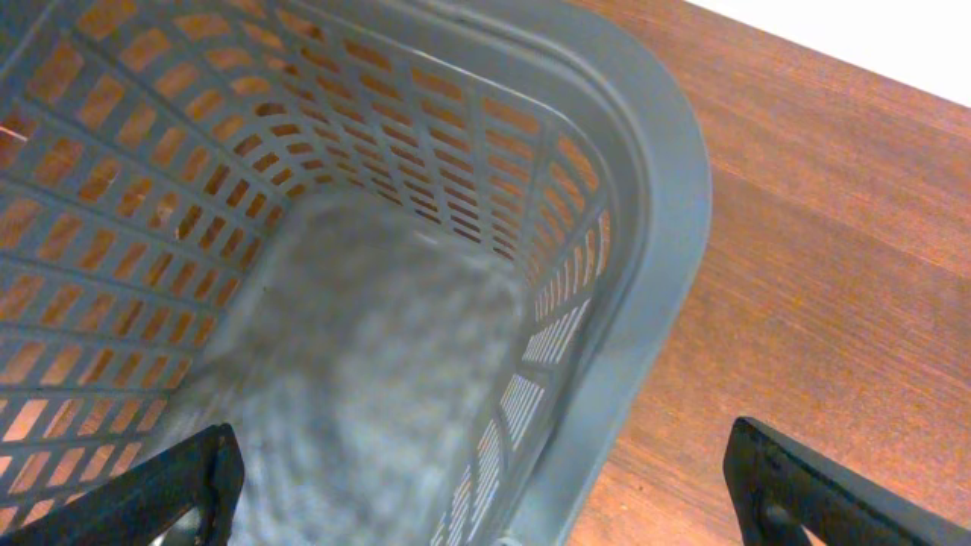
In gripper-forward terms, how far away is the grey basket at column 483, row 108 from the tips? -> 148 mm
Which one, up or down in the camera frame, makes the tool point straight at the grey basket? -> up
